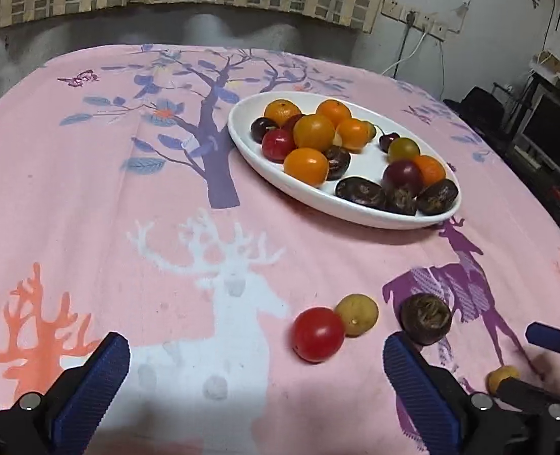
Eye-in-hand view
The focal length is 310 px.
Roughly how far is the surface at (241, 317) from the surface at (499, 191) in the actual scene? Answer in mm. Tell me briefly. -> Close to 444 mm.
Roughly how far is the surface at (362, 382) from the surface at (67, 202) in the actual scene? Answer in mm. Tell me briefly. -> Close to 245 mm.
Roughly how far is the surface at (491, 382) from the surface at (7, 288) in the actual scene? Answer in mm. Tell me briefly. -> Close to 337 mm.
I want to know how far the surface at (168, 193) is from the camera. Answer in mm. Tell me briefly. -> Somewhere near 241 mm.
